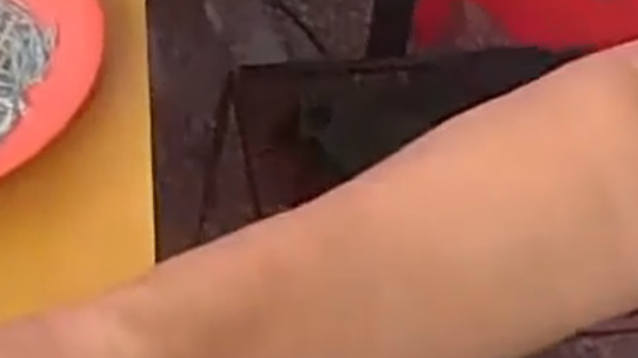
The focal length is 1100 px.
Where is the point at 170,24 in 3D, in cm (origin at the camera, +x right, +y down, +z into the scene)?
(-18.9, -19.8, 139.2)

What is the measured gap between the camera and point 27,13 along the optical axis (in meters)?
0.48

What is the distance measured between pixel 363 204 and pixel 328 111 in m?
0.38

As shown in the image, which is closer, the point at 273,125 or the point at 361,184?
the point at 361,184

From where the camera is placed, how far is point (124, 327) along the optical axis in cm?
28.7

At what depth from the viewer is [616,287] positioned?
1.236 feet

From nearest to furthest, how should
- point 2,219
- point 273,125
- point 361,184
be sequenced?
1. point 361,184
2. point 2,219
3. point 273,125

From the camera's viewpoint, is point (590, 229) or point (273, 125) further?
point (273, 125)

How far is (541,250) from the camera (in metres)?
0.36

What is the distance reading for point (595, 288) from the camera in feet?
1.23

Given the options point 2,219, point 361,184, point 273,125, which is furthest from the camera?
point 273,125

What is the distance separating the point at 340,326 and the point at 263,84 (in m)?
0.41

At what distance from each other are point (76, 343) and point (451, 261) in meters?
0.13

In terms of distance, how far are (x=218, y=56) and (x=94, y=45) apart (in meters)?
0.97

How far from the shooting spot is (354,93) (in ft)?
2.39

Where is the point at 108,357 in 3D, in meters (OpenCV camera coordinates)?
(-0.054, 0.046, 0.281)

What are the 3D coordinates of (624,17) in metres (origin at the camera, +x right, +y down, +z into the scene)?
(0.348, -0.188, 1.321)

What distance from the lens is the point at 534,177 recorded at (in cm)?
35.8

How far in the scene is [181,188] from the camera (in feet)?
3.74

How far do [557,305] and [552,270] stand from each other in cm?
1.3

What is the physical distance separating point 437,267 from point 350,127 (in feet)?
1.24

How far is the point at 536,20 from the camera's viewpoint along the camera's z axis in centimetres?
135.6
